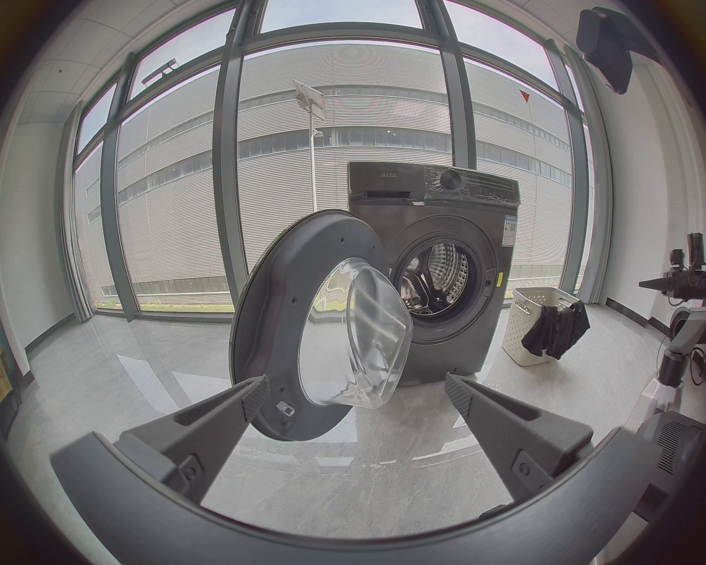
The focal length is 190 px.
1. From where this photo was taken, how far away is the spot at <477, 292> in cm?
The distance between the lens and the spot at <477, 292> is 61.2 cm.
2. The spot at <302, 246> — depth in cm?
The camera depth at the spot at <302, 246> is 22.9 cm.
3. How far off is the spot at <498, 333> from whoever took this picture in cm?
The spot at <498, 333> sits 103.5 cm from the camera.
